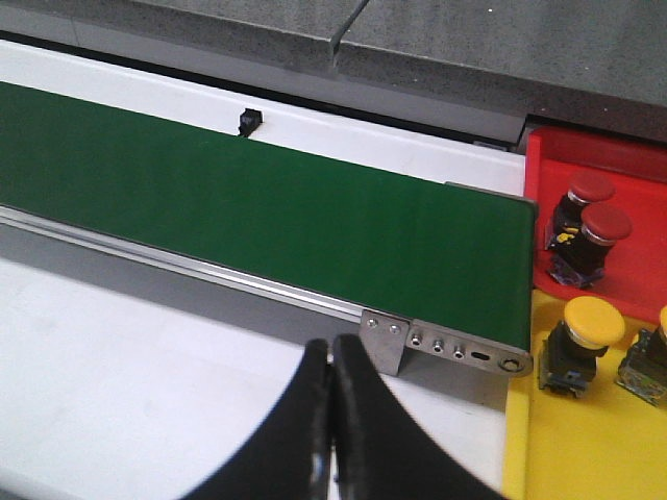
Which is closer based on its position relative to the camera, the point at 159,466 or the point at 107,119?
the point at 159,466

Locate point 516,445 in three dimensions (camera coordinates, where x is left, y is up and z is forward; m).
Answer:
(-0.117, -0.130, 0.326)

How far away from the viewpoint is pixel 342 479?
0.272ft

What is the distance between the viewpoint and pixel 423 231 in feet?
1.308

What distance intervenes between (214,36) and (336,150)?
0.672 feet

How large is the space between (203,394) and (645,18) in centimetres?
69.5

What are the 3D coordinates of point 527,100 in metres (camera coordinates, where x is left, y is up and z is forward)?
(-0.209, 0.146, 0.548)

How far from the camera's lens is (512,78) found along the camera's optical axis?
1.760 ft

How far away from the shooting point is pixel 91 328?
41.2 cm

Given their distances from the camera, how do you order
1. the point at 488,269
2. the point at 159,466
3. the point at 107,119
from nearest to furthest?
1. the point at 159,466
2. the point at 488,269
3. the point at 107,119

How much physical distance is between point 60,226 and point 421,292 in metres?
0.275

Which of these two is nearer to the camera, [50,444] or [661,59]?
[50,444]

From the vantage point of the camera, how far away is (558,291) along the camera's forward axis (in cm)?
41.1

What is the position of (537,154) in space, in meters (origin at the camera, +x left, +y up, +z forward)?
(-0.219, 0.088, 0.546)

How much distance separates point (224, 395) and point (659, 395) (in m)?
0.310

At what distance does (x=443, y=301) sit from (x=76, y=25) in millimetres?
619

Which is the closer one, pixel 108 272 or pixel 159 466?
pixel 159 466

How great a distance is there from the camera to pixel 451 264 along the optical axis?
0.377 m

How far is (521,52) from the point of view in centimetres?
57.3

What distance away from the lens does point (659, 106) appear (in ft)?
1.656

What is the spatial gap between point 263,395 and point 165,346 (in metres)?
0.089

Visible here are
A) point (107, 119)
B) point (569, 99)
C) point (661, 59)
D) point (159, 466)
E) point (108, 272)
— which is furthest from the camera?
point (661, 59)

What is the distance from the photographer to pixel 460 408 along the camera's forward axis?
1.225 feet
